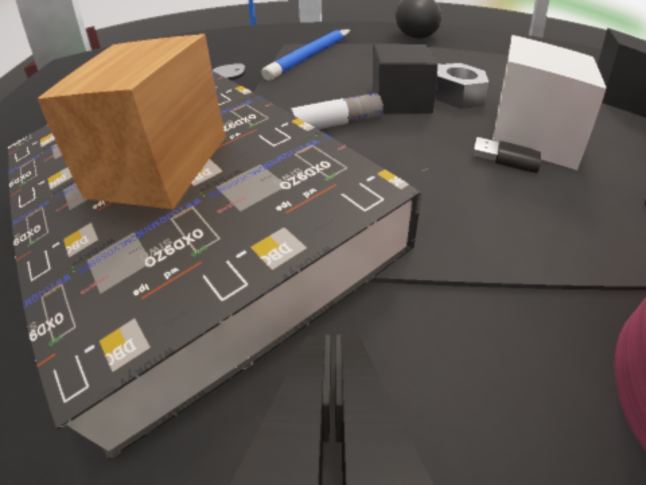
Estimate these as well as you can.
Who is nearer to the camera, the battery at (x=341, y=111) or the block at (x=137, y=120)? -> The block, by the look of it.
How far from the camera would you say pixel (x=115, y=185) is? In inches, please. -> Maybe 5.2 in.
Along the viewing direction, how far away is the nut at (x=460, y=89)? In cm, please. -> It's about 22.2 cm away.
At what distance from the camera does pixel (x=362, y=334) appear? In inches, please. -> It's about 5.2 in away.
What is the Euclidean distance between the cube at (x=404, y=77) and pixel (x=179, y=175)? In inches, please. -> It comes to 5.5 in.
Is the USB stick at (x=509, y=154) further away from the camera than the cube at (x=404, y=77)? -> No
